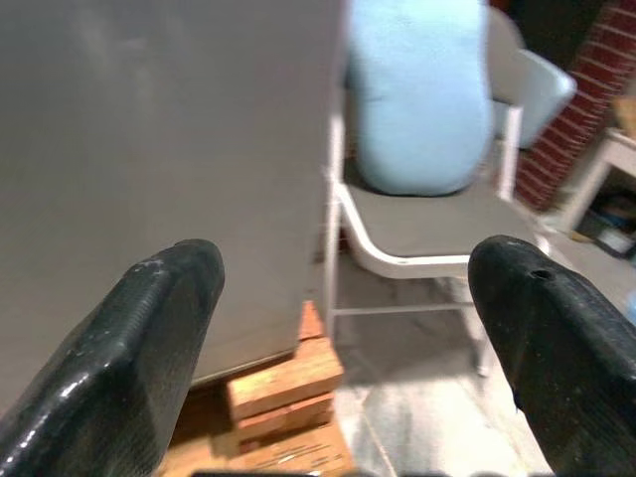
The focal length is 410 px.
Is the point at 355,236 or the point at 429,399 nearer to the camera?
the point at 355,236

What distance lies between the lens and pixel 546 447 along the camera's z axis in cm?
7.3

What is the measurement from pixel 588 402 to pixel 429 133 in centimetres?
82.4

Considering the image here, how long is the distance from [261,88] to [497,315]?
14.71 inches

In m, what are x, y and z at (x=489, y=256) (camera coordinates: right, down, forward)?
(0.039, 0.005, 0.094)

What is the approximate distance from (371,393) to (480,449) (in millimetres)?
264

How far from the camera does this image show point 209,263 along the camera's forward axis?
93 millimetres

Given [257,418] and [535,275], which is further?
[257,418]

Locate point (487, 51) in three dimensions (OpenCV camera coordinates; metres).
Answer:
(0.366, -0.407, 0.885)

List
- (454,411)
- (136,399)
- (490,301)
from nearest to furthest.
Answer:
1. (136,399)
2. (490,301)
3. (454,411)

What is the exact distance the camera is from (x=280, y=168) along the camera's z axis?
0.485m

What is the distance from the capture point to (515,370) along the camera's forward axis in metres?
0.082

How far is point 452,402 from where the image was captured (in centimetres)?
97.2

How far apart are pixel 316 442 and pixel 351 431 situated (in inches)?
3.30

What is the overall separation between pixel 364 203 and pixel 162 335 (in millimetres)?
781

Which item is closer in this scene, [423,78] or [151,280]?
[151,280]

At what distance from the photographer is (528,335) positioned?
0.253ft

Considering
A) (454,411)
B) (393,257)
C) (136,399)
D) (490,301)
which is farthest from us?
(454,411)

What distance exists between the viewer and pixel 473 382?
1024 mm

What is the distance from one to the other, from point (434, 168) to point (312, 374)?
19.05 inches

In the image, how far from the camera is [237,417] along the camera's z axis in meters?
0.736

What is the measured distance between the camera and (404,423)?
3.008 feet

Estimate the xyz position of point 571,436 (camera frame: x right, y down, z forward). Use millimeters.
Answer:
(41, 33, 66)
